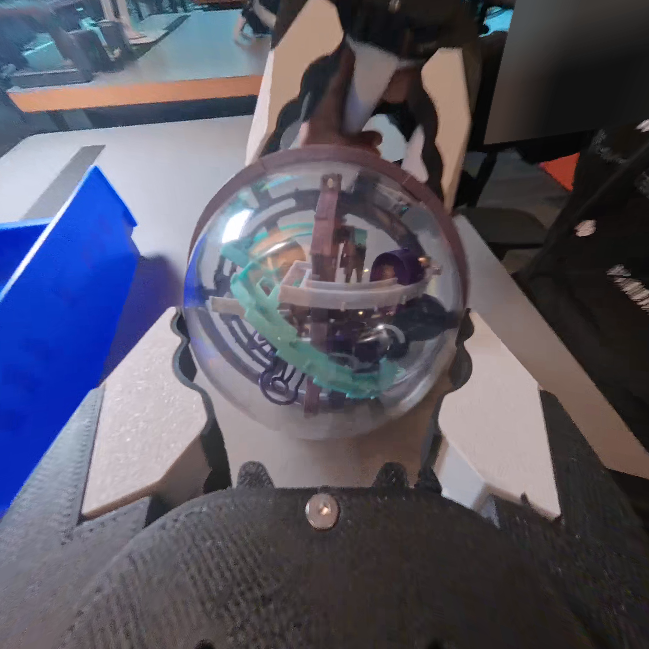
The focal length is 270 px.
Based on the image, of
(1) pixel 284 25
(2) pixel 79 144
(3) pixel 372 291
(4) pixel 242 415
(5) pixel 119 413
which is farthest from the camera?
(2) pixel 79 144

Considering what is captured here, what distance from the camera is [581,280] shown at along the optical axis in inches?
9.72

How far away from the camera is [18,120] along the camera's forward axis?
4.819 feet

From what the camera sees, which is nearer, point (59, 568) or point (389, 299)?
point (59, 568)

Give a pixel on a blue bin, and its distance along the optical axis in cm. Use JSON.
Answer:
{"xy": [52, 315], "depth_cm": 19.3}

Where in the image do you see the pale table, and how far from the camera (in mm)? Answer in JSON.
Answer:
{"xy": [175, 158], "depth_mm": 490}

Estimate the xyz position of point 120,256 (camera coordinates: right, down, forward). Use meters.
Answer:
(-0.215, -0.072, 0.287)

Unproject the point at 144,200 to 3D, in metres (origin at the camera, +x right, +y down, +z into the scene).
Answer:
(-0.269, -0.185, 0.408)

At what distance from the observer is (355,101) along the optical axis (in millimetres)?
189

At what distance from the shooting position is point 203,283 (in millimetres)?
115

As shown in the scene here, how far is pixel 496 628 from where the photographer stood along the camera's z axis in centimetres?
3.8

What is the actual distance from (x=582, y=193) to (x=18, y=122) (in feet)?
7.887

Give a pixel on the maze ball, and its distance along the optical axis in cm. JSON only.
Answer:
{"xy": [322, 298], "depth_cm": 9.8}

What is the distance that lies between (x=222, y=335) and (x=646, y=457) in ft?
0.956

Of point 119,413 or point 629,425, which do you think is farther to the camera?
point 629,425

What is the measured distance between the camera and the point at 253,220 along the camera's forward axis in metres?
0.111

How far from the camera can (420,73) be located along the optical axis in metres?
0.153

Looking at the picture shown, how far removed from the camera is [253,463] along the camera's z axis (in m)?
0.061

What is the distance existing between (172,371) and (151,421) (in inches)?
0.74

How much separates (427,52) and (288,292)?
17.5 centimetres
